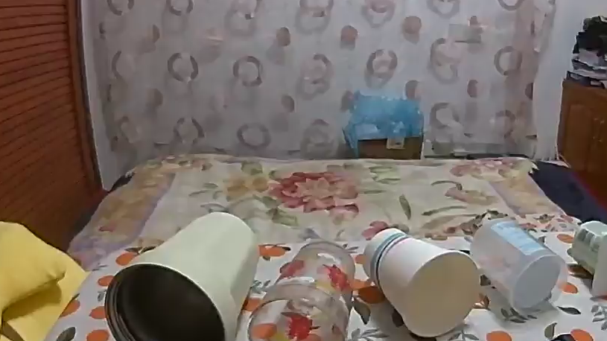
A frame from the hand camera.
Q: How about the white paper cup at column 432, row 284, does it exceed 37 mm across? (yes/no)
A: yes
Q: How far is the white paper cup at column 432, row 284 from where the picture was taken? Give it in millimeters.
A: 325 mm
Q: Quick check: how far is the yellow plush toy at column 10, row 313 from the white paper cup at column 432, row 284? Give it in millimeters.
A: 527 mm
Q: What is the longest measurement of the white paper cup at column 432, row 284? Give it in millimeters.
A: 96 mm
